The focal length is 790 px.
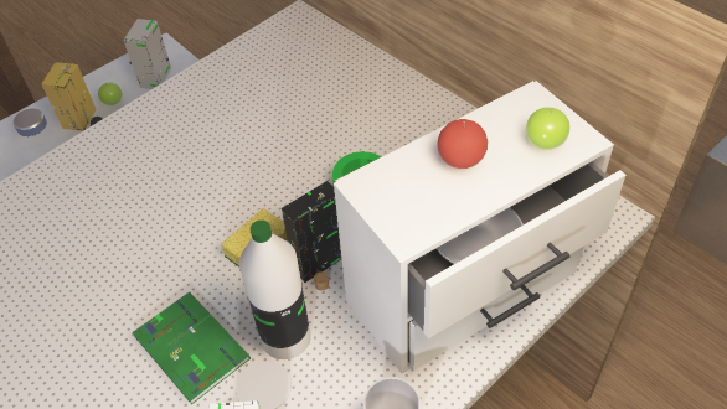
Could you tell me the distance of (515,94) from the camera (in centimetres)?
127.9

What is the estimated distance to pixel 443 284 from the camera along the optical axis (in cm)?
108.3

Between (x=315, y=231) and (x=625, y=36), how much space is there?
61.0 centimetres

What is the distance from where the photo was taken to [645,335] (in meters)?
2.228

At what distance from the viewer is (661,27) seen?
1259 mm

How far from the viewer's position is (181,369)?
133.0cm

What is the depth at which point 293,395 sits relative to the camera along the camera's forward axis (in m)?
1.305

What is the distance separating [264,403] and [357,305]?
228mm

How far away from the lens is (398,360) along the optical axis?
4.260ft

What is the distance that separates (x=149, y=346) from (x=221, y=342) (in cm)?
12.6

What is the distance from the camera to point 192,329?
1.380 meters

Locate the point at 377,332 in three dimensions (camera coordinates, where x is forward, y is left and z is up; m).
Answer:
(1.335, -0.024, -0.218)

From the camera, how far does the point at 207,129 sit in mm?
1718

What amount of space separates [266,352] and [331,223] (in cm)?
25.1

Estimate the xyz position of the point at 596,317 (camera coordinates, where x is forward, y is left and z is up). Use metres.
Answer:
(1.848, -0.542, -0.265)

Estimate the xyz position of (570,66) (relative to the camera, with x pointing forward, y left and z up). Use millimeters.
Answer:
(1451, -375, 251)
